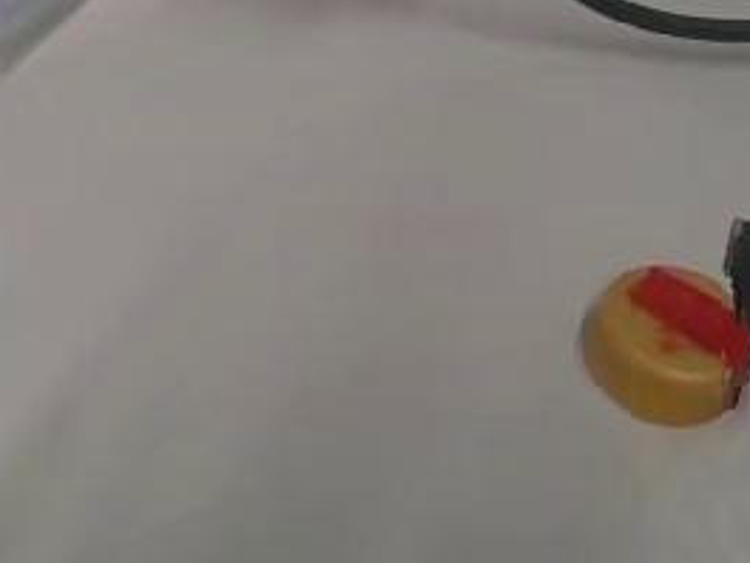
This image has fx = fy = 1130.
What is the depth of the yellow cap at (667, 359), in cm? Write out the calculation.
Physical size ≈ 3.0 cm
Edge pixels: (667, 268), (667, 425)
Size in the image = 425 - 268 = 157 px
Depth = focal length · physical size / size in the image = 1130 · 3.0 / 157 = 21.6 cm
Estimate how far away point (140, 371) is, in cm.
21.9
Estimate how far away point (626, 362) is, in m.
0.21
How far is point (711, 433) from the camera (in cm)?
21.2
